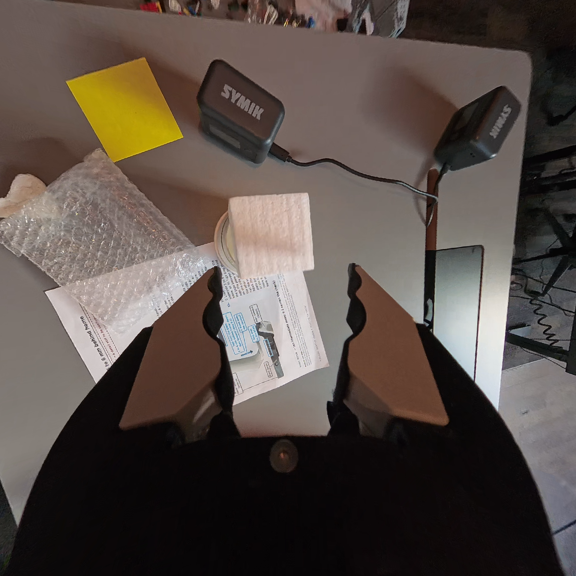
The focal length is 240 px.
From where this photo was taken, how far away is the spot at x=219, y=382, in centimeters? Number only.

7.0

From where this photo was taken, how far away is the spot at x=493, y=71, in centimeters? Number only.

34.2

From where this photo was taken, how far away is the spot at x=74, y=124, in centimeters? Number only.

24.0

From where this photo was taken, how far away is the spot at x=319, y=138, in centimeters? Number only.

30.0

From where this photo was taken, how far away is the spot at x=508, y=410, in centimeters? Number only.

205.9

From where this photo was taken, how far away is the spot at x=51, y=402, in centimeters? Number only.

27.6

